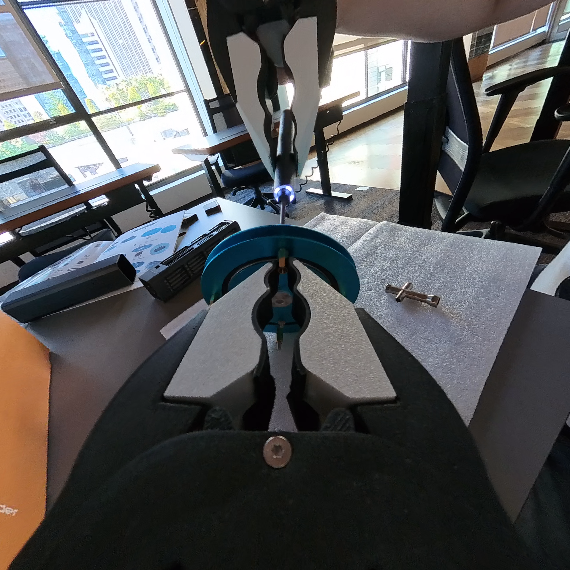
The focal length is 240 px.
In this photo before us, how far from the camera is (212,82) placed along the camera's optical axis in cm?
263.3

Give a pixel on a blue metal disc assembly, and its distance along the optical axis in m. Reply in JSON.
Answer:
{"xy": [215, 271], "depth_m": 0.158}

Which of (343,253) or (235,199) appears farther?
(235,199)

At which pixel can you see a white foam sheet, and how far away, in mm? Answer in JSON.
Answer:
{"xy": [432, 293], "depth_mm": 224}

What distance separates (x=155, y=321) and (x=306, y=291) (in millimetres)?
272

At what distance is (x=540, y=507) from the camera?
0.154 metres

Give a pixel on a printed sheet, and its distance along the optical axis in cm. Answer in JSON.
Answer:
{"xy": [154, 237], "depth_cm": 52.6}

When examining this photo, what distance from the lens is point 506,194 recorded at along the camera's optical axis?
2.561 feet

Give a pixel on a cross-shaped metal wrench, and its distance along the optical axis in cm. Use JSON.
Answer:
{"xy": [411, 296], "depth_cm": 22.0}

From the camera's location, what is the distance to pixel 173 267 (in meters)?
0.333

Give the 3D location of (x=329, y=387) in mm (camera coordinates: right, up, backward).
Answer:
(12, -29, -67)

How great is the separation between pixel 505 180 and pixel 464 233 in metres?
0.292

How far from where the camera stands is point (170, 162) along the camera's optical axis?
314.8cm

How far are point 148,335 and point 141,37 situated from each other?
3.755 m

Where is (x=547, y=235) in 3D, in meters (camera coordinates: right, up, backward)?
(1.247, 0.233, -1.135)

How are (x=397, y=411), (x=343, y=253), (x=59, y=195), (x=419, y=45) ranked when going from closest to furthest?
(x=397, y=411), (x=343, y=253), (x=419, y=45), (x=59, y=195)

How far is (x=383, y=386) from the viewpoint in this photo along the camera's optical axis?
6.7cm

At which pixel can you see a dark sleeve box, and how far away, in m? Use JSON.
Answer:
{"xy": [68, 283], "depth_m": 0.373}

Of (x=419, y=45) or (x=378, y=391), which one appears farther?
(x=419, y=45)

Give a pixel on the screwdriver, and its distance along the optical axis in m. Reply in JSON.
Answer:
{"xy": [283, 145], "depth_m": 0.207}

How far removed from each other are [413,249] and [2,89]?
3.625m

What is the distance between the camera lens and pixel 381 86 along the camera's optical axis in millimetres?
4548

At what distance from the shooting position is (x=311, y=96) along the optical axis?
186mm
